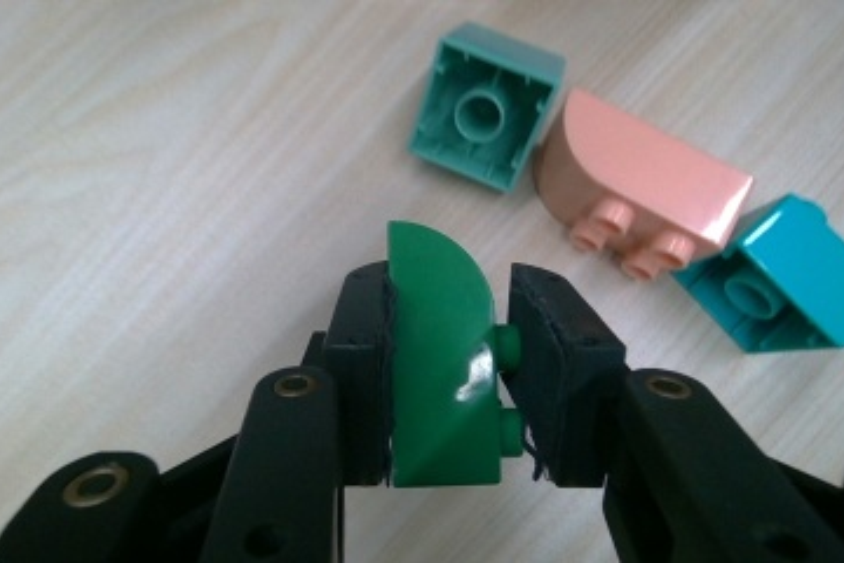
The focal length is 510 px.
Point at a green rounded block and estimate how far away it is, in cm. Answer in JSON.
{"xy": [455, 430], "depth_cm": 8.8}
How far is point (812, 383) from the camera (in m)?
0.139
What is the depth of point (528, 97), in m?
0.131
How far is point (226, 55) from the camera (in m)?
0.159
